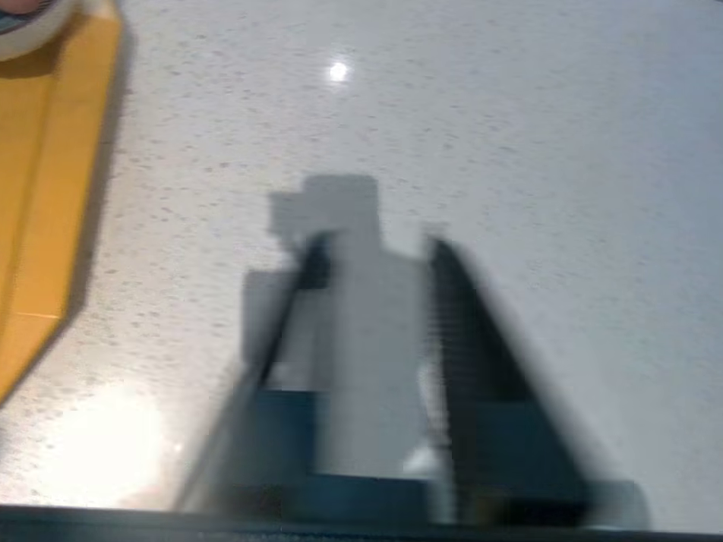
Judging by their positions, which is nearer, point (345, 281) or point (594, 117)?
point (345, 281)

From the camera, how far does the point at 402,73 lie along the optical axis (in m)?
0.345

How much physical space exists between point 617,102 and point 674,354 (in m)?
0.198

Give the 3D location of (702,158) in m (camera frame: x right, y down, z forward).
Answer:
(0.275, -0.091, 0.411)

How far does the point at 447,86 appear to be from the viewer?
1.158ft

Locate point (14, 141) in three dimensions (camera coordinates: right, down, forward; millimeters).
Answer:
(-203, -76, 274)

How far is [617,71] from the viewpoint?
15.72 inches

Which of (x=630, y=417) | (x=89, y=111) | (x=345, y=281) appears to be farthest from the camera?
(x=630, y=417)

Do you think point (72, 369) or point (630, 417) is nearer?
point (72, 369)

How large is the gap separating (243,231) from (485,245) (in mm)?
164

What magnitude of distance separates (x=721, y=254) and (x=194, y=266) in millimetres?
401

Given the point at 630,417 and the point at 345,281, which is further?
the point at 630,417

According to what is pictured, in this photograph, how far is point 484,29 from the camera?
369 mm

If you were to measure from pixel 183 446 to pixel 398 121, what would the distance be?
248 millimetres

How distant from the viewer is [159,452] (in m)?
0.270

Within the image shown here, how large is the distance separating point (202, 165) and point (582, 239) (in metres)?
0.271

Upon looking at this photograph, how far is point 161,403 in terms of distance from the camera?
0.274 metres

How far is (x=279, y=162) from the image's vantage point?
312mm

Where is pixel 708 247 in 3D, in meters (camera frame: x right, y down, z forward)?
(0.272, -0.019, 0.399)

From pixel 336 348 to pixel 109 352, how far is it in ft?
0.431

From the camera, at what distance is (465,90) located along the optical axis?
1.170 ft

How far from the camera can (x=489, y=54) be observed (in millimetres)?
367

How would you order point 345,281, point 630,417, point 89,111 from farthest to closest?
point 630,417, point 345,281, point 89,111
